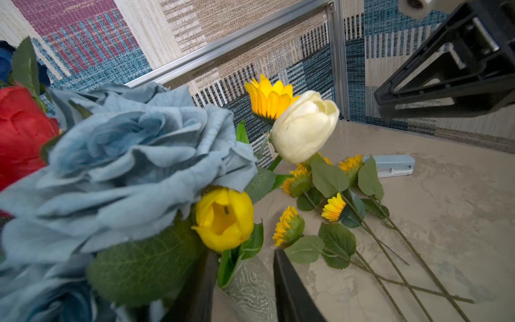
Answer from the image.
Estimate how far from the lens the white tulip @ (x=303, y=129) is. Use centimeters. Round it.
11
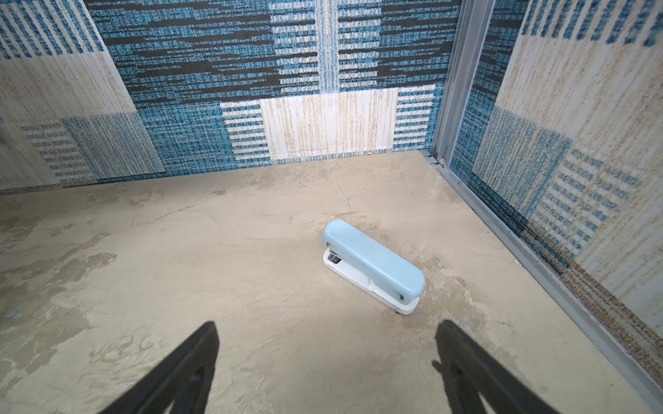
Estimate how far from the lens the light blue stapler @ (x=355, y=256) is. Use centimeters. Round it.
22
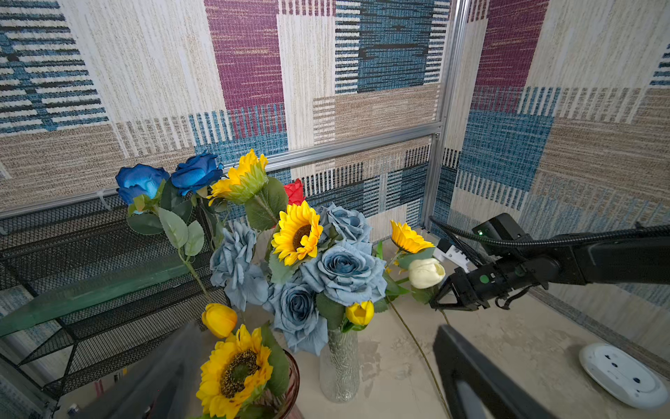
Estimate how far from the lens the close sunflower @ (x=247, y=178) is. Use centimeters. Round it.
28
